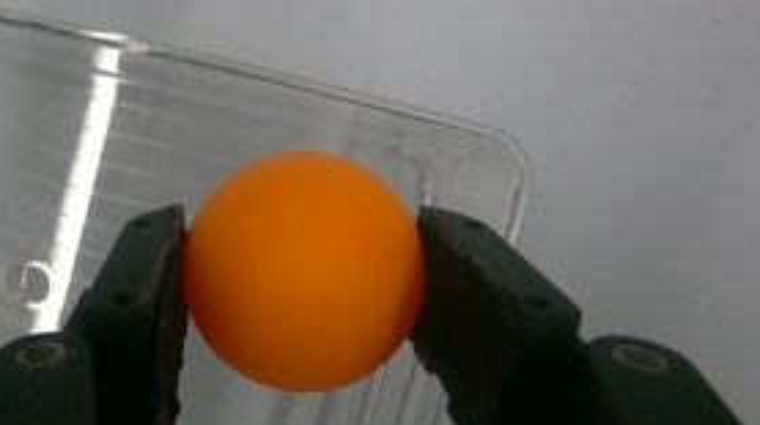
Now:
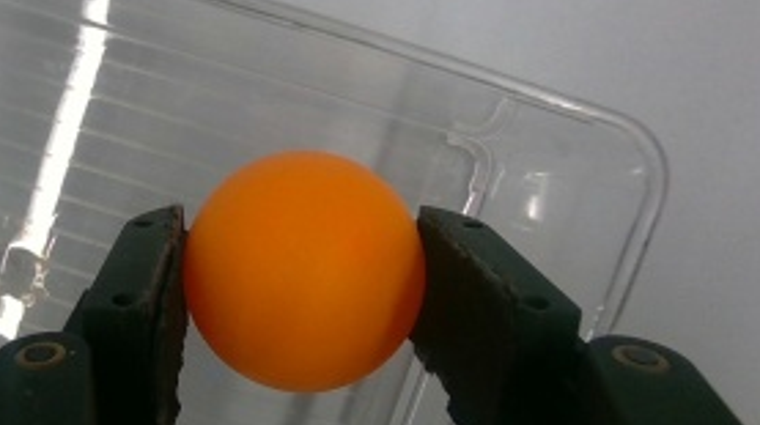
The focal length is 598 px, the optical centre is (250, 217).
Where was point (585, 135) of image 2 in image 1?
[520, 142]
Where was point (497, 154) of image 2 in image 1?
[445, 162]
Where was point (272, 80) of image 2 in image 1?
[246, 109]
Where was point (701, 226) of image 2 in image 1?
[628, 215]
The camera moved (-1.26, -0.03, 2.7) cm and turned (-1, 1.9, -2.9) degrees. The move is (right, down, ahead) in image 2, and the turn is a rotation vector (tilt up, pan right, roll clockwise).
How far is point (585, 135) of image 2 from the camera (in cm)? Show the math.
In image 1: (520, 142)
Lens distortion: small
With the camera's turn undone = (520, 142) rotated by (1, -1.9, 2.9) degrees = (501, 146)
Disparity in x = 501 - 585 = -84 px
Pixels from centre = 501 - 250 = 251 px
Depth = (focal length * move right - pixels from centre * move ahead) / disparity = (598 * (-1.26) - 251 * 2.7) / (-84) = (-753.48 - 677.7) / (-84) = -1431.18 / (-84) = 17.0 cm
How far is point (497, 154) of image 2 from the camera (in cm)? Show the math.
In image 1: (445, 162)
Lens distortion: small
With the camera's turn undone = (445, 162) rotated by (1, -1.9, 2.9) degrees = (426, 161)
Disparity in x = 426 - 497 = -71 px
Pixels from centre = 426 - 250 = 176 px
Depth = (focal length * move right - pixels from centre * move ahead) / disparity = (598 * (-1.26) - 176 * 2.7) / (-71) = (-753.48 - 475.2) / (-71) = -1228.68 / (-71) = 17.3 cm
